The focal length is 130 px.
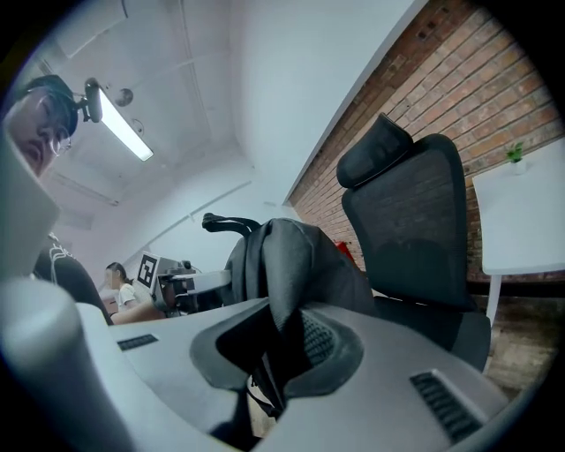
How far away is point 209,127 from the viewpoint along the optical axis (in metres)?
1.776

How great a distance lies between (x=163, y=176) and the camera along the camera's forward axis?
2024mm

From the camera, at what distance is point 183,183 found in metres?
2.093

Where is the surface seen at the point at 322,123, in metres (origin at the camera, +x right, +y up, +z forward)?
(0.264, 0.706, 0.745)

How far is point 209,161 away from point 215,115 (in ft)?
2.937

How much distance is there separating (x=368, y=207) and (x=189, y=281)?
0.631 m

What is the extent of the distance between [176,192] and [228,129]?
1.507 metres

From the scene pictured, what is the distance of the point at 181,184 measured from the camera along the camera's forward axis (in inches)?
81.98

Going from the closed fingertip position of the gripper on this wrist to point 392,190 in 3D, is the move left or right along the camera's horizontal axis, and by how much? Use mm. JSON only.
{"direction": "right", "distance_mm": 387}

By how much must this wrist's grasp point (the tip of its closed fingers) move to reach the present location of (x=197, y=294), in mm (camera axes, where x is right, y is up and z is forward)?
(-151, -69, 99)

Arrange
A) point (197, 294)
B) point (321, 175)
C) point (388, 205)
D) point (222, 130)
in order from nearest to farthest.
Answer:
point (197, 294)
point (388, 205)
point (321, 175)
point (222, 130)

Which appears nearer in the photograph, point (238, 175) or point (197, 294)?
point (197, 294)

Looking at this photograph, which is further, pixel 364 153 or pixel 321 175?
pixel 321 175

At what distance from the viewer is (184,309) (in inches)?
8.02

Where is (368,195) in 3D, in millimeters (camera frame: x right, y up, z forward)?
(351, 134, 488)

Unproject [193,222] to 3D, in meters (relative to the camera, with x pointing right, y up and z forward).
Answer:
(-1.529, 0.101, 2.032)

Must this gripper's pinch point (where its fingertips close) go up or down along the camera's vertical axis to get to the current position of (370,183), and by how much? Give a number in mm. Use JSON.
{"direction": "up", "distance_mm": 233}

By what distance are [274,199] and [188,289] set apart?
2199 mm

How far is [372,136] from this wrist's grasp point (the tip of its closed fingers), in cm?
54.5

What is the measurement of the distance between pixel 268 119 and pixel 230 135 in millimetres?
1476

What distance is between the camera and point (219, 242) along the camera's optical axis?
6.754 feet

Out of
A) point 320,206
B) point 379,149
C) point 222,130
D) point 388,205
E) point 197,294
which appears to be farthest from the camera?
point 222,130

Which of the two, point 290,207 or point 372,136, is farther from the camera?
point 290,207

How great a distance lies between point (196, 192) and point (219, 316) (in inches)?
103.92

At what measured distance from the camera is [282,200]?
2.104 meters

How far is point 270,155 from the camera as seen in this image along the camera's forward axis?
1.606m

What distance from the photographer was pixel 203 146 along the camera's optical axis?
2.085 m
